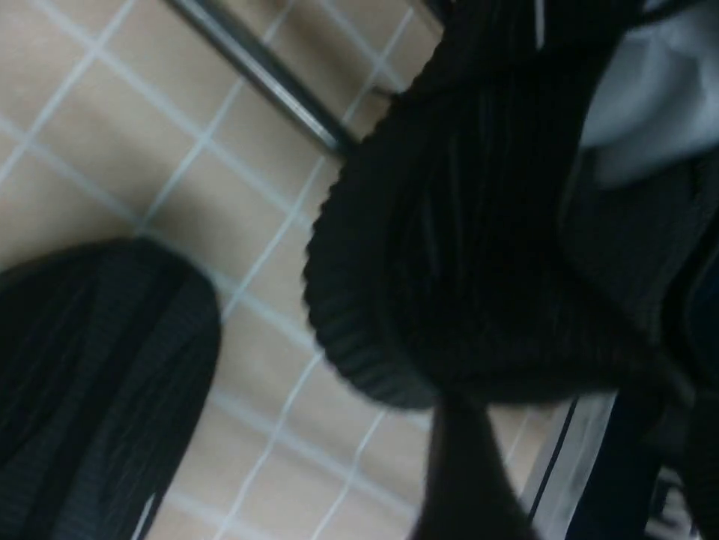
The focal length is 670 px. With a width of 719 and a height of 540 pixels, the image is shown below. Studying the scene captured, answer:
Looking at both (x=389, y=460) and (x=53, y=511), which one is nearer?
(x=53, y=511)

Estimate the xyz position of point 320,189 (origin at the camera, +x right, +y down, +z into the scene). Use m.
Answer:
(-0.017, -0.035, 0.295)

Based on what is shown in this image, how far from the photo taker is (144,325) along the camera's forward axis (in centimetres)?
20.4

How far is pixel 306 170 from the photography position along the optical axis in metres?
0.290

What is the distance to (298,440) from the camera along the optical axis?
0.981 ft

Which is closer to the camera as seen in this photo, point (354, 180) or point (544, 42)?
point (544, 42)

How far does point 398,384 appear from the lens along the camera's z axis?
189 mm

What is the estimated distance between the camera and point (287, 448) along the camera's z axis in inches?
11.64

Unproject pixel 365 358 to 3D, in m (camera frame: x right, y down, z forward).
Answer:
(0.002, 0.025, 0.189)

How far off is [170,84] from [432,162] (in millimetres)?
128

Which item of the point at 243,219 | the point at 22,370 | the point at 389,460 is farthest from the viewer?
the point at 389,460

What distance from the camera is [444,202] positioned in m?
0.169

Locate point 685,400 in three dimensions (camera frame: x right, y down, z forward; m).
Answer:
(0.063, 0.025, 0.135)

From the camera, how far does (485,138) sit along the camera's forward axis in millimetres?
167

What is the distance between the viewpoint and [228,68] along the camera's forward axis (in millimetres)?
264

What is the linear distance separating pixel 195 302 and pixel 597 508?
16.7 centimetres

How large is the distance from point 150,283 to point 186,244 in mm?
54

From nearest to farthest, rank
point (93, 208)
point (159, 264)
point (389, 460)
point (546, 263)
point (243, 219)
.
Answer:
point (546, 263)
point (159, 264)
point (93, 208)
point (243, 219)
point (389, 460)

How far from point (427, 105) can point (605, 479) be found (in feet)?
0.536

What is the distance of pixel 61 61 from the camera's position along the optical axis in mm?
228

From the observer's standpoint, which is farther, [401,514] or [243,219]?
[401,514]

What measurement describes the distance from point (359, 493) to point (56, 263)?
0.617 feet

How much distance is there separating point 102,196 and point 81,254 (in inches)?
1.71
